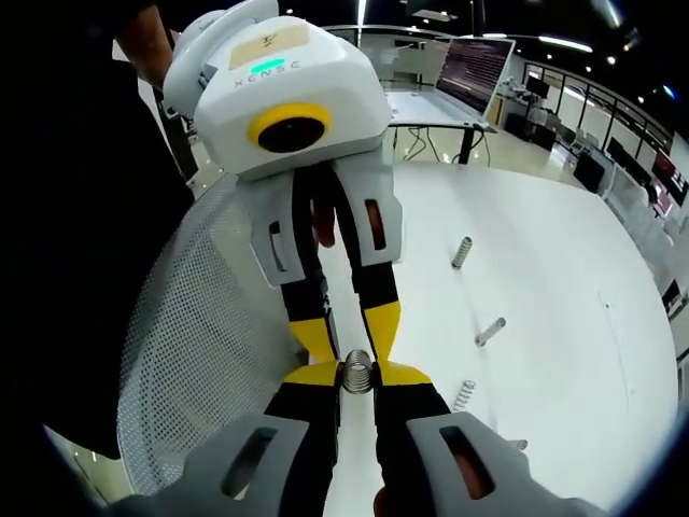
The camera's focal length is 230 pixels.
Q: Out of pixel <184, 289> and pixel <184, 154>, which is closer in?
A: pixel <184, 289>
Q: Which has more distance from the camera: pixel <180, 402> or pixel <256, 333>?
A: pixel <256, 333>
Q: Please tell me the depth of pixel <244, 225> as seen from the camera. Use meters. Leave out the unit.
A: 0.270
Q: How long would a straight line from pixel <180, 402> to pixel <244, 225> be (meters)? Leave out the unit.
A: 0.224
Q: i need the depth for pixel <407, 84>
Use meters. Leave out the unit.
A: 4.067
